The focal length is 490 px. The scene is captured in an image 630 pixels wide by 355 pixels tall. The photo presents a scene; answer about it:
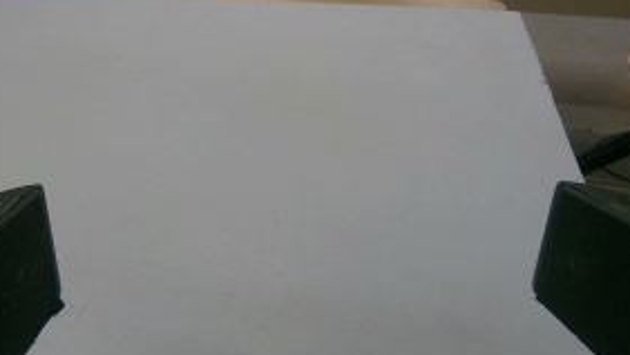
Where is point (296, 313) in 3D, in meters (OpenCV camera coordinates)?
(-0.006, 0.045, 0.159)

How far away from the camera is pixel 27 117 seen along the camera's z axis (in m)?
0.26

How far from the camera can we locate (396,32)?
1.188ft

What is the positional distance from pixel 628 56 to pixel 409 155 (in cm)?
177.1

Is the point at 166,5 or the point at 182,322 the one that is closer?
the point at 182,322

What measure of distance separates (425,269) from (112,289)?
4.40 inches

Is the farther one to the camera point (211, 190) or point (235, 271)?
point (211, 190)

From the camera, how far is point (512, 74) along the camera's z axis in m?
0.30

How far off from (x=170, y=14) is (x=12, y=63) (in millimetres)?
132

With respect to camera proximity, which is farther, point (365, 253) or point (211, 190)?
point (211, 190)

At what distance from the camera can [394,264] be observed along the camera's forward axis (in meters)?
0.18

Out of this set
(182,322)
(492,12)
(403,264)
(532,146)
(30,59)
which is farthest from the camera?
(492,12)

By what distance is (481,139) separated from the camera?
9.73 inches

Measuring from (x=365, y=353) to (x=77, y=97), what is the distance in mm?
234

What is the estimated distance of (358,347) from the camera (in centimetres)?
14.9

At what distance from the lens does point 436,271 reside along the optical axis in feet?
0.58

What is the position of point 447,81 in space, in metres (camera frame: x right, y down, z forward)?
(0.076, -0.055, 0.298)

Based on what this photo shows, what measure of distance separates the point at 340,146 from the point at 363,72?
0.08m

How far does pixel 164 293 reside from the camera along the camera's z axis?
0.16m

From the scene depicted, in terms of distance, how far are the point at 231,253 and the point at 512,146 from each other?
145 millimetres

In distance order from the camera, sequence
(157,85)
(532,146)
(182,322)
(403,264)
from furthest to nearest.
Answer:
1. (157,85)
2. (532,146)
3. (403,264)
4. (182,322)

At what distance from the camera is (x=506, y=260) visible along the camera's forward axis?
18.1 centimetres

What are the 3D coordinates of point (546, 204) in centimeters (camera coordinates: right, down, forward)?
(9.3, 1.1, 20.7)
